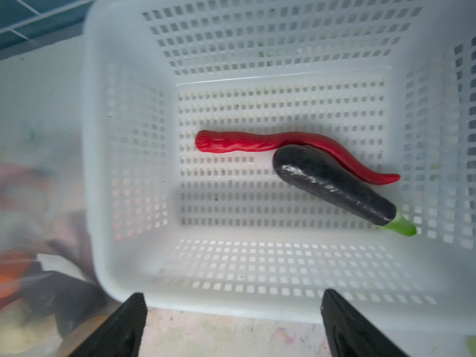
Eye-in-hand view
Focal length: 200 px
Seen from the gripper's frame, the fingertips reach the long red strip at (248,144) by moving 2.5 cm right, 2.1 cm up and 17.6 cm forward.
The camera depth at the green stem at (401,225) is 20.9 cm.
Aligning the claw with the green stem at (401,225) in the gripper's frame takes 17.9 cm right and 4.0 cm down.
